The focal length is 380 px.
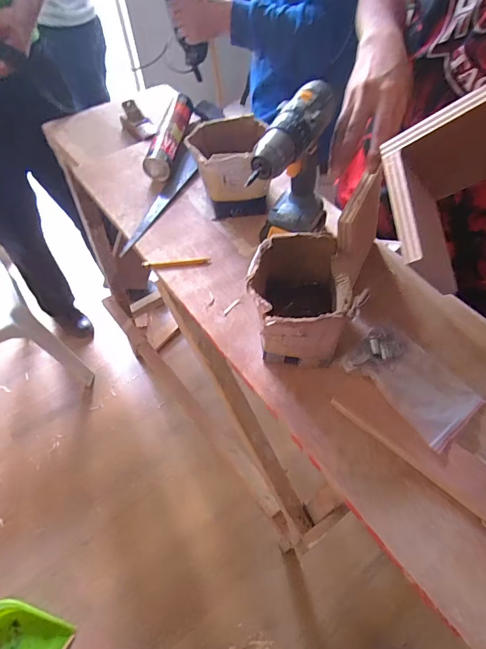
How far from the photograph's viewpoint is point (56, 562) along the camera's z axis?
118.4 centimetres

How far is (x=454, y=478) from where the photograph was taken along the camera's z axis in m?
0.40

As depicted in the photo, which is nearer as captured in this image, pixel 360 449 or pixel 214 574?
pixel 360 449

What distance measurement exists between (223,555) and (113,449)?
0.53 m

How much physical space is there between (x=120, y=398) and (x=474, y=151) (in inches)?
53.95

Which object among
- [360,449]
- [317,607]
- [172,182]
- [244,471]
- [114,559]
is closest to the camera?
[360,449]

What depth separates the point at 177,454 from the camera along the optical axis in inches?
54.42

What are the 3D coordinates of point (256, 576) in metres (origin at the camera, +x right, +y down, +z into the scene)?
(0.045, 0.783, 1.150)

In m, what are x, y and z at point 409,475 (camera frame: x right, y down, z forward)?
(0.190, 0.171, 0.415)

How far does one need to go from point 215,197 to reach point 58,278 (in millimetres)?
1111

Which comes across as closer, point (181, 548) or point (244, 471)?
point (244, 471)

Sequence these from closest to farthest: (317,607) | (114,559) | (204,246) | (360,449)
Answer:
(360,449) < (204,246) < (317,607) < (114,559)

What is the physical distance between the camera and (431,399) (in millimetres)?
448

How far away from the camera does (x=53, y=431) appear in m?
1.42

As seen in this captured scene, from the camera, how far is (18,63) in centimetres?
80.9

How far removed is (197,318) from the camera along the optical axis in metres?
0.57

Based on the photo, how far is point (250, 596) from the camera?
1.12 m

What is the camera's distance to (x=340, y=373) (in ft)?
1.62

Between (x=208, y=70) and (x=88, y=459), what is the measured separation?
1.58 m

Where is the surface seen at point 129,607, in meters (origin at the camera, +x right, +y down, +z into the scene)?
(-0.334, 0.843, 1.124)

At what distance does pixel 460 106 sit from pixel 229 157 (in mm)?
323

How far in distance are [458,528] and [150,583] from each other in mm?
1102

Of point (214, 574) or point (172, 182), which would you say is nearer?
point (172, 182)
